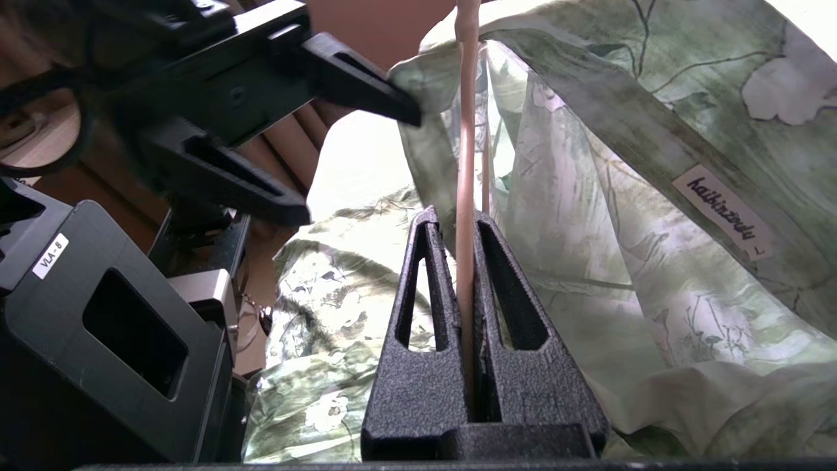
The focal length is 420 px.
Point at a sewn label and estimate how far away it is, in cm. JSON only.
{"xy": [59, 244], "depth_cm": 32.0}
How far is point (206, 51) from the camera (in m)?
0.181
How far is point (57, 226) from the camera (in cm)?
32.4
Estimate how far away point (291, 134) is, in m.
1.565
